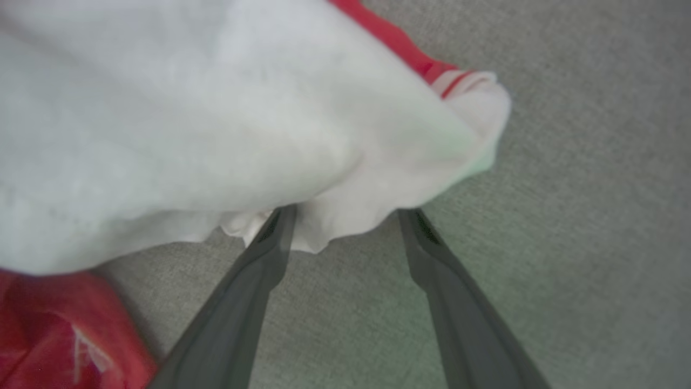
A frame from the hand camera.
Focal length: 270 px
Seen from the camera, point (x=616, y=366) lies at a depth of 114mm.
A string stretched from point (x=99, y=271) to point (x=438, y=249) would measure 121mm.
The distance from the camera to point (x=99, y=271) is 93mm.
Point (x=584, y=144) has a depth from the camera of 94mm.
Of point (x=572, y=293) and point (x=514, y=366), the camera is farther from point (x=572, y=293).
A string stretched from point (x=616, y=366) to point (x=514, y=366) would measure 120mm.
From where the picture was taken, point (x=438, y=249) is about 80mm away.
